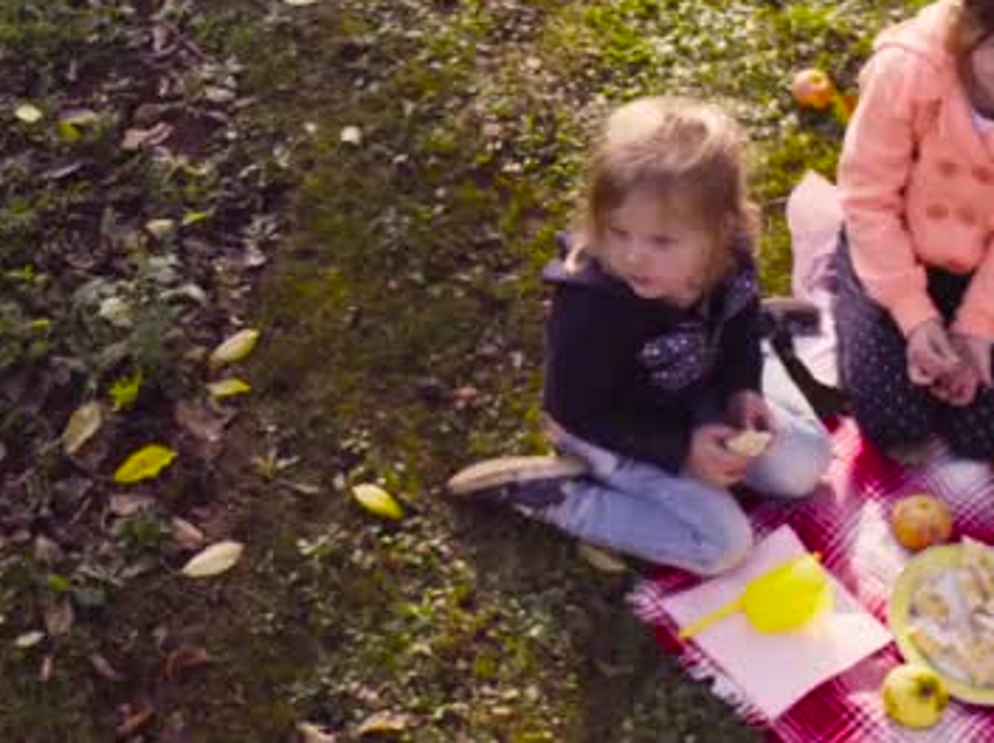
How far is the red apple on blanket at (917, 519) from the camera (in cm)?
395.5
